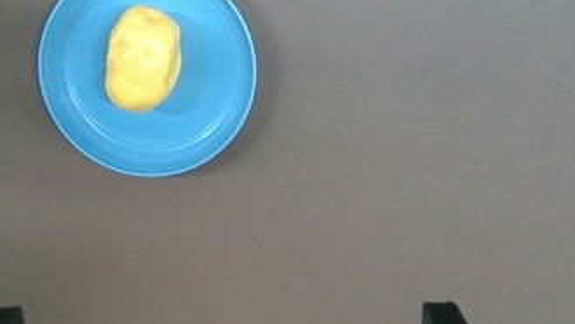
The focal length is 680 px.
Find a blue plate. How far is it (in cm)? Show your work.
Pixel: (173, 138)
Opposite edges: (39, 67), (255, 67)
Apparent size = 255 - 39 = 216 px
Real size ≈ 19.6 cm
Distance = focal length * real size / apparent size = 680 * 19.6 / 216 = 61.7 cm
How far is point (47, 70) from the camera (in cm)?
61.2
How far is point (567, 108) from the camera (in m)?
0.616
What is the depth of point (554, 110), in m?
0.617
